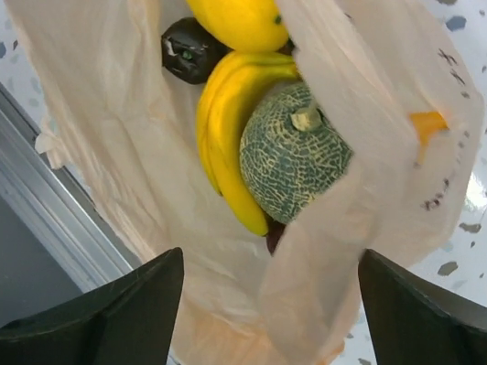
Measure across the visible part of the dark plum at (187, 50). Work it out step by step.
True size: about 4.8 cm
Edge pixels: (166, 31), (210, 71)
Size in the image = sqrt((210 - 166)^2 + (71 - 31)^2) = 59 px
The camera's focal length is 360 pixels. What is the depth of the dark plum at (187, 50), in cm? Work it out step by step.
Distance = focal length * true size / size in the image = 360 * 4.8 / 59 = 29.3 cm
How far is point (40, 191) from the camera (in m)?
0.463
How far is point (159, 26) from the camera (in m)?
0.310
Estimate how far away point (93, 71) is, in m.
0.275
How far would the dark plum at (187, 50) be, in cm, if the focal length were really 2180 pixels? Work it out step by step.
Distance = focal length * true size / size in the image = 2180 * 4.8 / 59 = 177.4 cm
